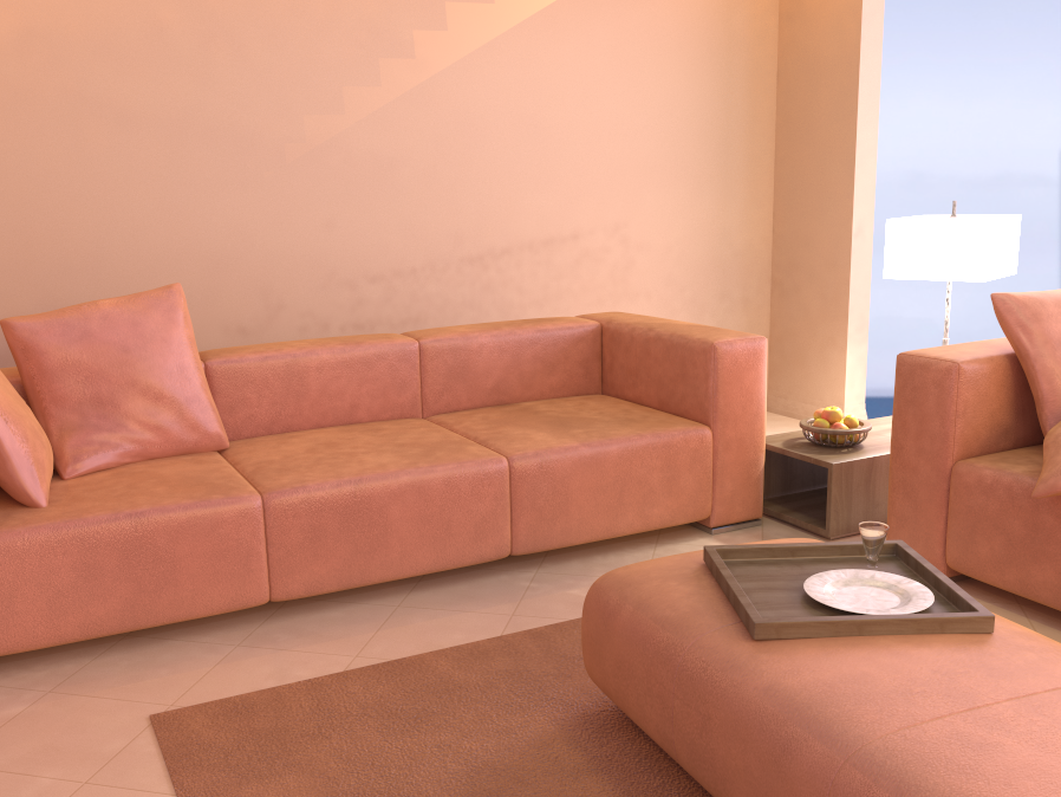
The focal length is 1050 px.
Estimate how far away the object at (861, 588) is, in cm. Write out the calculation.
Endpoints: (804, 589), (933, 595)
True size ≈ 25.5 cm
Size in the image = √((933 − 804)² + (595 − 589)²) = 129 px
Distance = focal length × true size / size in the image = 1050 × 25.5 / 129 = 207.6 cm
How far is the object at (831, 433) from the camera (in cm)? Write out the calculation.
Endpoints: (800, 427), (871, 429)
True size ≈ 24.4 cm
Size in the image = √((871 − 800)² + (429 − 427)²) = 71 px
Distance = focal length × true size / size in the image = 1050 × 24.4 / 71 = 360.8 cm
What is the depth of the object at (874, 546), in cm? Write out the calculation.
Endpoints: (884, 522), (871, 564)
True size ≈ 9.4 cm
Size in the image = √((884 − 871)² + (564 − 522)²) = 44 px
Distance = focal length × true size / size in the image = 1050 × 9.4 / 44 = 224.3 cm
